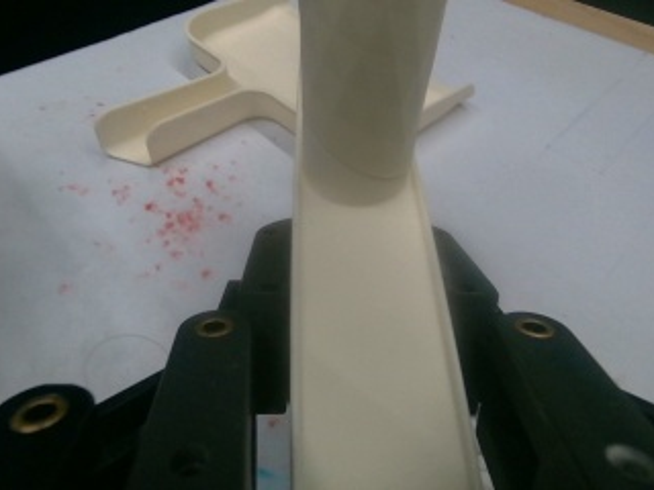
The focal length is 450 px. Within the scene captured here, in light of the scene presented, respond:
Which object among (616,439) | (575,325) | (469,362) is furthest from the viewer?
(575,325)

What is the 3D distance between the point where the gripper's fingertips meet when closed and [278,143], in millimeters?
146

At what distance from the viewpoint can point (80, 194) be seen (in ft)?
0.699

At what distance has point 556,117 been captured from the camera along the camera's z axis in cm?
26.5

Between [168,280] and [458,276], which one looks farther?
[168,280]

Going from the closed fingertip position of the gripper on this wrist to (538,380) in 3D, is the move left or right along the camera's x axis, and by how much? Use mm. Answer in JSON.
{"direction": "right", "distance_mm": 23}

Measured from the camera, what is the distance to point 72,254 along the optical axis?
190 millimetres

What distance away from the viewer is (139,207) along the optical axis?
0.209 m

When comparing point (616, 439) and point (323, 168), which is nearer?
point (616, 439)

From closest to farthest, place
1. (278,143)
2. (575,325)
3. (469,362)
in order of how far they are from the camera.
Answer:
(469,362), (575,325), (278,143)

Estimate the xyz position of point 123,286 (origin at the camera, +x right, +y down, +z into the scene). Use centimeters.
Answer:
(-8.4, 1.7, 18.1)

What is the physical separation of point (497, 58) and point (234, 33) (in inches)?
7.24

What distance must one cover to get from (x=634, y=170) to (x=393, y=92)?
21.6 centimetres

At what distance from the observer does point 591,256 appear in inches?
7.85

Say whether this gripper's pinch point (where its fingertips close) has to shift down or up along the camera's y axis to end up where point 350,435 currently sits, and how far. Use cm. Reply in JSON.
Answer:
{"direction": "down", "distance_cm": 2.2}

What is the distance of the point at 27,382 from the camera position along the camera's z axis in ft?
0.506

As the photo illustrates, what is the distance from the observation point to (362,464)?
6.3cm

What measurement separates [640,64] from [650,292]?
0.203 meters

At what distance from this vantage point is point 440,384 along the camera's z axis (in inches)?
2.78

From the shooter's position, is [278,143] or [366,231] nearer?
[366,231]

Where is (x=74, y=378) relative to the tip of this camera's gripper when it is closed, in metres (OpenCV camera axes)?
(-0.096, 0.042, 0.043)

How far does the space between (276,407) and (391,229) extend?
40mm

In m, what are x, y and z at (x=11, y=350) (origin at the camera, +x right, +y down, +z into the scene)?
(-0.118, 0.039, 0.162)

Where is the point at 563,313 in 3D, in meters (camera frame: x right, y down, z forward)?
(0.094, 0.027, 0.180)

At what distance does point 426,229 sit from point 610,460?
0.051 meters

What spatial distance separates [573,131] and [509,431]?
9.49 inches

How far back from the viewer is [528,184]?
0.745 ft
